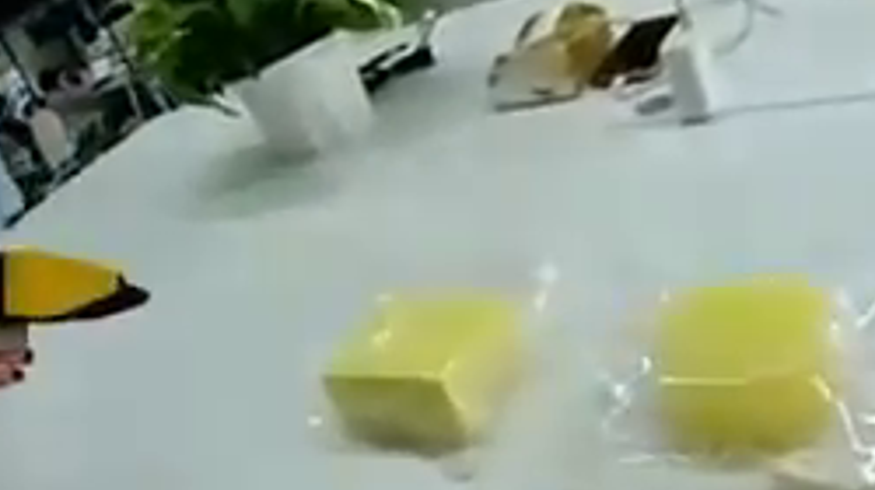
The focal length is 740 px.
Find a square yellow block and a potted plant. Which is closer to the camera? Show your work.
Square yellow block: at (421, 383), depth: about 35.7 cm
Potted plant: at (250, 15), depth: about 73.4 cm
Comparison: 35.7 < 73.4
Closer: square yellow block
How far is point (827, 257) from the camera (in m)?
0.349
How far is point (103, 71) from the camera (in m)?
5.453
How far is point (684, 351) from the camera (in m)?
0.294
